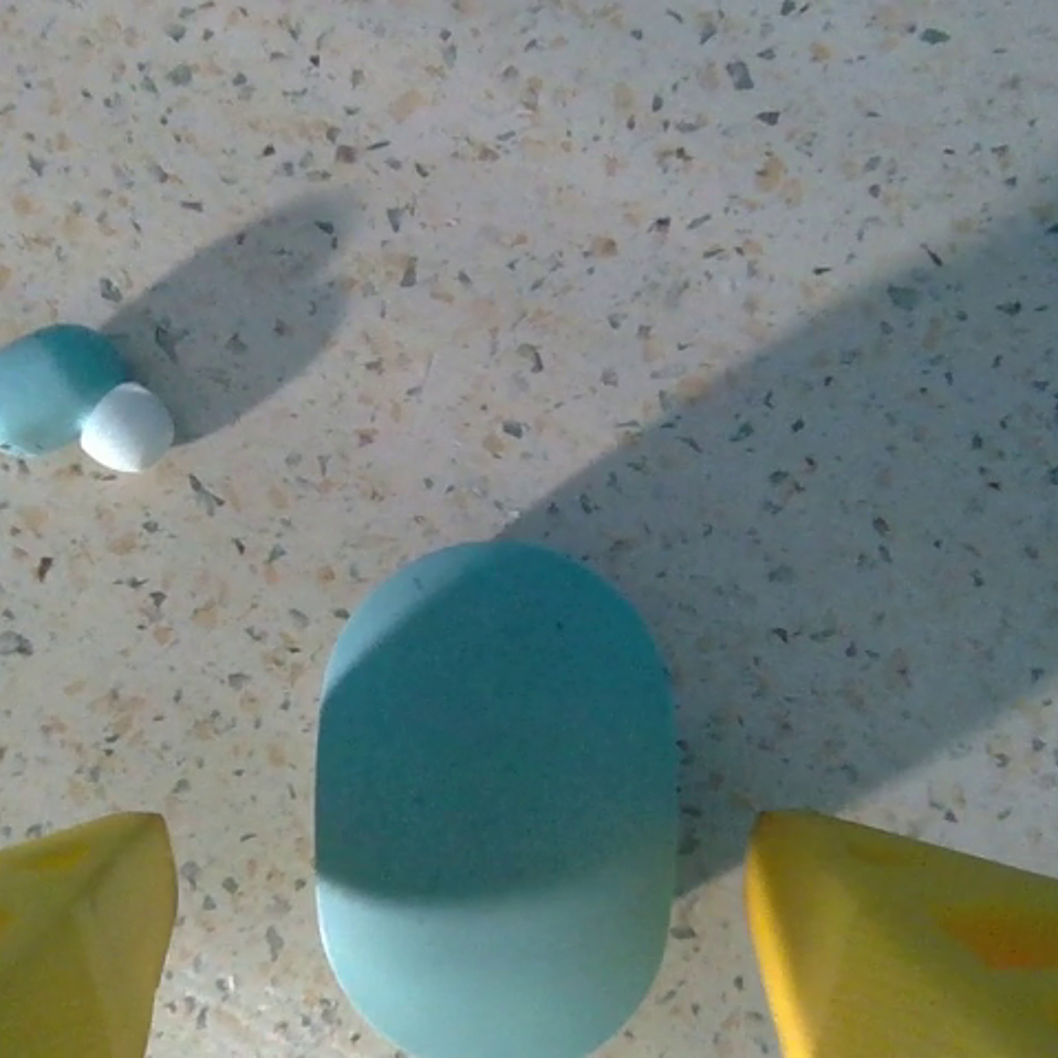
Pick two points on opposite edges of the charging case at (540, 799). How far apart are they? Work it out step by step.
Physical span ≈ 4.0 cm
Endpoints: (316, 799), (675, 799)
Apparent span = 675 - 316 = 359 px
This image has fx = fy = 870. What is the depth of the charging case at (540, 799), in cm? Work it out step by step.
Distance = focal length × physical span / apparent span = 870 × 4.0 / 359 = 9.7 cm
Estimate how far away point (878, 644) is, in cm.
11.7
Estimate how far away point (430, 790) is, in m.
0.095
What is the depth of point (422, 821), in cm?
9.5
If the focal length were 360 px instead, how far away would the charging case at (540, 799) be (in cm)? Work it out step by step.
Distance = focal length × physical span / apparent span = 360 × 4.0 / 359 = 4.0 cm
